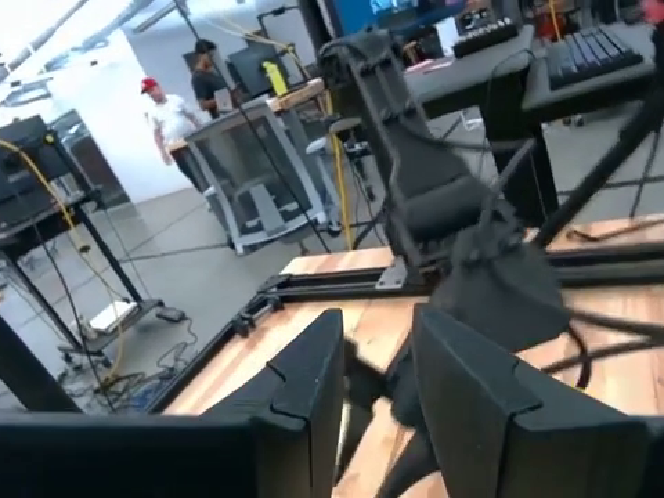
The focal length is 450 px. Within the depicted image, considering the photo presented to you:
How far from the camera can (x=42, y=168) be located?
2.589 m

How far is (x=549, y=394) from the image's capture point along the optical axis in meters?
0.063

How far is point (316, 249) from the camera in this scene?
2.805 metres

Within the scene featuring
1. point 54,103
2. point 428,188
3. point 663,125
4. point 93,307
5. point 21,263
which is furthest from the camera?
point 54,103

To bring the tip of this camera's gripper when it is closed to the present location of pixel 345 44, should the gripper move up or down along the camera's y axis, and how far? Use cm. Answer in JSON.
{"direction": "up", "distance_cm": 21.4}

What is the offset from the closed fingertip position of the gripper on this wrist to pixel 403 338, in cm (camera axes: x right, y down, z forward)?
(9.5, 11.2, 55.4)

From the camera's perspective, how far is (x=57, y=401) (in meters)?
1.898

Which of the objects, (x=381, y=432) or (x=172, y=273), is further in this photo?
(x=172, y=273)

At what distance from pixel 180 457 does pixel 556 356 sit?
0.567m

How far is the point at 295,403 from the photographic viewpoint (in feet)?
0.201

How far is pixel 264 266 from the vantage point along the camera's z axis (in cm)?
330.9

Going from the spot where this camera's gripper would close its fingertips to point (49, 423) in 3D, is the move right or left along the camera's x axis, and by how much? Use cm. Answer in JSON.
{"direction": "left", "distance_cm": 3.2}

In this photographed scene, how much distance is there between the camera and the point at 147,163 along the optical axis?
17.283 ft

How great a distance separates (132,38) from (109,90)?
2.045 ft

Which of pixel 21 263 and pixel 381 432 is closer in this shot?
pixel 381 432

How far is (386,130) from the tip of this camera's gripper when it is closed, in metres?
0.298

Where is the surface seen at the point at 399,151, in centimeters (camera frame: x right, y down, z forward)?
(5.5, -8.0, 36.8)

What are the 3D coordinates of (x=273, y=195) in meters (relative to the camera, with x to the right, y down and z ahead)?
(-0.312, -0.282, 2.389)

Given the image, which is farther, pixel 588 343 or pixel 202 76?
pixel 202 76

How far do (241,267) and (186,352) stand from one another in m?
1.001

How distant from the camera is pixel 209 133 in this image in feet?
7.542

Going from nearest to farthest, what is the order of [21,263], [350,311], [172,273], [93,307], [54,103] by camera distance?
1. [350,311]
2. [21,263]
3. [93,307]
4. [172,273]
5. [54,103]

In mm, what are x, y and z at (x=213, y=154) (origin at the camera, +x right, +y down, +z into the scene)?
(-621, -497, 2359)

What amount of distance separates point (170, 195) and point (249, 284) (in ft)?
9.393

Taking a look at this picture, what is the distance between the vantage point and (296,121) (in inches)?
98.59

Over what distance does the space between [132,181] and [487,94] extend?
5087 millimetres

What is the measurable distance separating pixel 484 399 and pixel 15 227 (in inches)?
119.82
